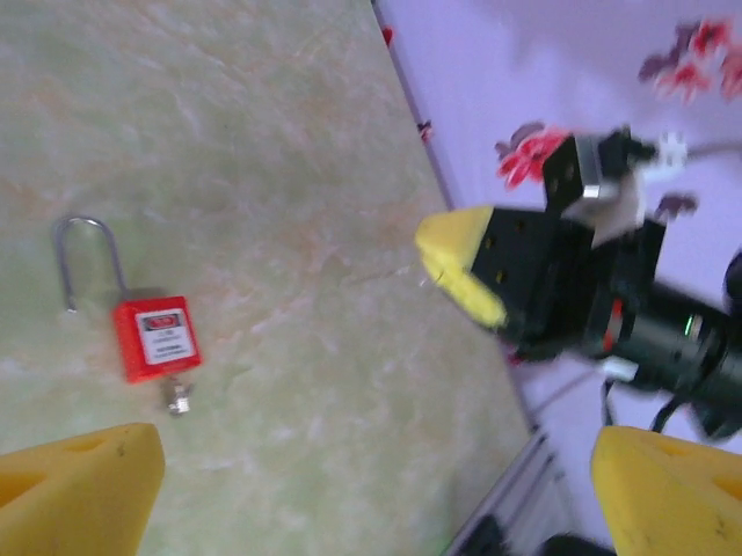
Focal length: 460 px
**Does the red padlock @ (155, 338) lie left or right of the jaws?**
Left.

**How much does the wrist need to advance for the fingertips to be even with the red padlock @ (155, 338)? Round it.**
~14 cm.

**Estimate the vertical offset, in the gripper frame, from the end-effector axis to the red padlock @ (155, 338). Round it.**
9 cm down.

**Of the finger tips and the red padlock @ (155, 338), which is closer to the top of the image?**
The red padlock @ (155, 338).

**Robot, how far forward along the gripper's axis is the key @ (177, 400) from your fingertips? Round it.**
~13 cm.

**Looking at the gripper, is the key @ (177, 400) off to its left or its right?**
Left.

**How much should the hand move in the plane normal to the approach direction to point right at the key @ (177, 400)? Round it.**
12 cm left and 13 cm down.

